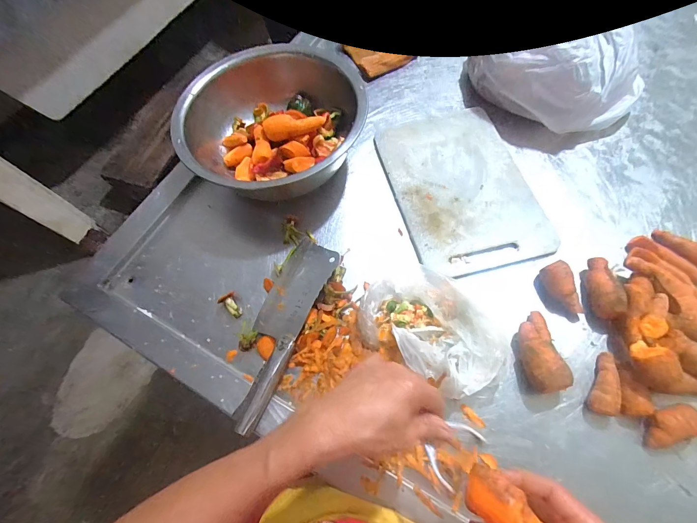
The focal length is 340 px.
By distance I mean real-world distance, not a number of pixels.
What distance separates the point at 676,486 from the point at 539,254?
0.343 m

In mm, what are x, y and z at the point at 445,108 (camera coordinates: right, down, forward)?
(206, -324, 711)

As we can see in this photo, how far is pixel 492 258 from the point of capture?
569 millimetres

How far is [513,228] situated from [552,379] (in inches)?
9.99

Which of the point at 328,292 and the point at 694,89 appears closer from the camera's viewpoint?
the point at 328,292

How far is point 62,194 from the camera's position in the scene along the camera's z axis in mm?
1477

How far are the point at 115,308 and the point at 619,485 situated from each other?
78.4 centimetres

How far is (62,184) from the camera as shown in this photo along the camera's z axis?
1.502m

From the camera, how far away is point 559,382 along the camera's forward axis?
1.434 ft

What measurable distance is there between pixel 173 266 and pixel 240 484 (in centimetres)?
43.6

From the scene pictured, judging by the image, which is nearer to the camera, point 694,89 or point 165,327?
point 165,327

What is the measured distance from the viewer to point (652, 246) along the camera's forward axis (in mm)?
535

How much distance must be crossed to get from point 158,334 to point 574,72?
2.659 ft

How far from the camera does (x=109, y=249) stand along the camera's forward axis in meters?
0.608

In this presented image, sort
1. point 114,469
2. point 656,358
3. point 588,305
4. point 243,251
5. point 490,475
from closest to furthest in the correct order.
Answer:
1. point 490,475
2. point 656,358
3. point 588,305
4. point 243,251
5. point 114,469

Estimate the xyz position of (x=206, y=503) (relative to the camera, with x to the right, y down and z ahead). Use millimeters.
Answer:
(-110, 187, 259)

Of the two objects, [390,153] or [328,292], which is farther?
[390,153]

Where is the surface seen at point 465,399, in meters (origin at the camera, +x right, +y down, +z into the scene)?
(0.173, 0.203, 0.494)

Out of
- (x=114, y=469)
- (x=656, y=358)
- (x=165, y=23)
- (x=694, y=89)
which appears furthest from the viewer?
(x=165, y=23)

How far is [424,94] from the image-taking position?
0.739m

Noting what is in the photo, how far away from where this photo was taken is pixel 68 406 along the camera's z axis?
115.8cm

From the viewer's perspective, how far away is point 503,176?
24.41 inches

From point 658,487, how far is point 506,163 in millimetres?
528
